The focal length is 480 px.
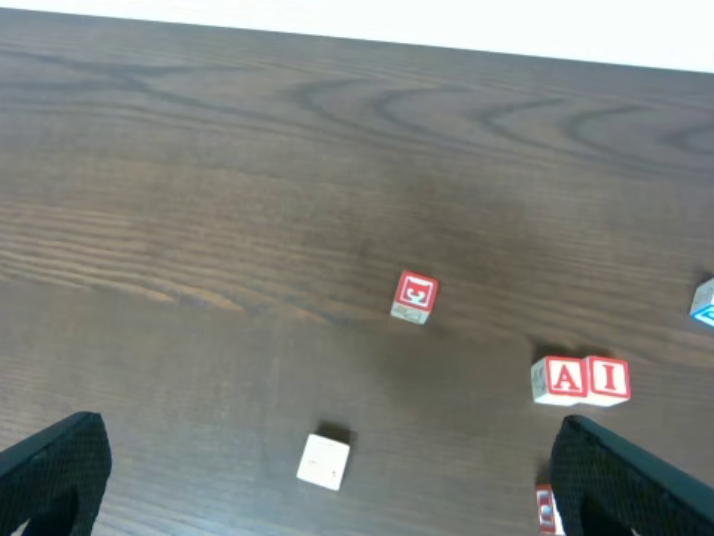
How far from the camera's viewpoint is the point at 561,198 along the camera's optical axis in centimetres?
47.9

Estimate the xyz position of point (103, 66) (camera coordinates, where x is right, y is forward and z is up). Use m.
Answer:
(-0.287, 0.525, 0.228)

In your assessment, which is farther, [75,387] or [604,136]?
[604,136]

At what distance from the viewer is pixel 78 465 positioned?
8.2 centimetres

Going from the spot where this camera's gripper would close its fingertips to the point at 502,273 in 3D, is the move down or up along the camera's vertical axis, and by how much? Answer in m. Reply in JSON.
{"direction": "up", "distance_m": 0.029}

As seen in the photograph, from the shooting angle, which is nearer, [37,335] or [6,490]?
[6,490]

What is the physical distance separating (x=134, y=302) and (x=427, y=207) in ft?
0.922

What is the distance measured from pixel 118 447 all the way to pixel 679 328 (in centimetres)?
47.1

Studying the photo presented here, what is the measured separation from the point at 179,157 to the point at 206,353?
0.209 metres

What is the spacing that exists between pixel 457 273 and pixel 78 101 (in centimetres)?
43.7

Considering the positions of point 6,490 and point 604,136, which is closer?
point 6,490

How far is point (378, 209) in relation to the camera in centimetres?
46.4

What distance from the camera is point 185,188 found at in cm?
46.2

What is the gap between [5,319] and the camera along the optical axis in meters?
0.395

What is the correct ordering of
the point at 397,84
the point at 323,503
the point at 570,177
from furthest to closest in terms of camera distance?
the point at 397,84 → the point at 570,177 → the point at 323,503

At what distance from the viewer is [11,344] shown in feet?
1.266

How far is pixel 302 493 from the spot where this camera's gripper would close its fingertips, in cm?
29.3

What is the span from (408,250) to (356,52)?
0.258 m

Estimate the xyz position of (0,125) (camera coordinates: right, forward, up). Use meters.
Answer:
(-0.376, 0.483, 0.150)

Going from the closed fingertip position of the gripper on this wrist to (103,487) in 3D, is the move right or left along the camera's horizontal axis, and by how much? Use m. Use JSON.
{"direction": "left", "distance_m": 0.044}

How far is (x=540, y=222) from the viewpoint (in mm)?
466

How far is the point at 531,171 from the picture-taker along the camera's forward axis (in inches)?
19.33

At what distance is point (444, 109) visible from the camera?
0.522m

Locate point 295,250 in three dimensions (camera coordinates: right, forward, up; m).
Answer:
(-0.057, 0.440, 0.016)

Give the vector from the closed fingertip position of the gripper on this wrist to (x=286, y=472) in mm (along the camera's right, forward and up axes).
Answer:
(-46, 264, -120)

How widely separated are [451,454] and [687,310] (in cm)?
24.8

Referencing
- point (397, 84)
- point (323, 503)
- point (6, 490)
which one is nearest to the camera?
point (6, 490)
